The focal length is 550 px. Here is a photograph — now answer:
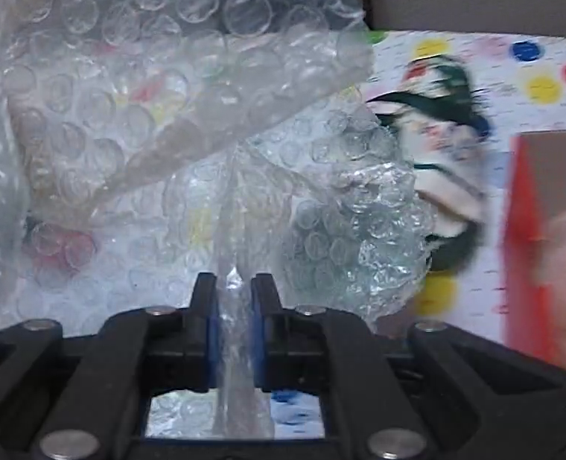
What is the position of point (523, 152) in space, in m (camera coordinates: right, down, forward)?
(0.141, -0.041, 0.303)

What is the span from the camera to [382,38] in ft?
2.030

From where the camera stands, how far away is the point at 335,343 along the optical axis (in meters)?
0.088

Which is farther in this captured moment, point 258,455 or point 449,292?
point 449,292

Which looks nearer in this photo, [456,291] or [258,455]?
[258,455]

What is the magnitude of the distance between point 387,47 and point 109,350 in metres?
0.587

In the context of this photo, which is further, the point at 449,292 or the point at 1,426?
the point at 449,292

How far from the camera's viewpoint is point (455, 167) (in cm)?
40.3

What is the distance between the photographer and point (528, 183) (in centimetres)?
28.6

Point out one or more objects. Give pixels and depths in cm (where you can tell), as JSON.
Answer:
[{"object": "red box", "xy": [523, 237], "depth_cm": 28.4}, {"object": "bubble wrap sheet", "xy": [173, 66]}]

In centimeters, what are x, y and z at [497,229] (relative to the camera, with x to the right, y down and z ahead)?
(16.4, 0.3, 40.5)

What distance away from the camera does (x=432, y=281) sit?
0.385 metres

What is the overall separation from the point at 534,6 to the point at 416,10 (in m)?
0.298

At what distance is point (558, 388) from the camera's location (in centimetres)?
7.1

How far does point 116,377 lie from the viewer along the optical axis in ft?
0.239

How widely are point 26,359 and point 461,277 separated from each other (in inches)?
13.68

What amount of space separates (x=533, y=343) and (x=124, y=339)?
8.30 inches

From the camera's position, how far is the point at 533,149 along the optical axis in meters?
0.320
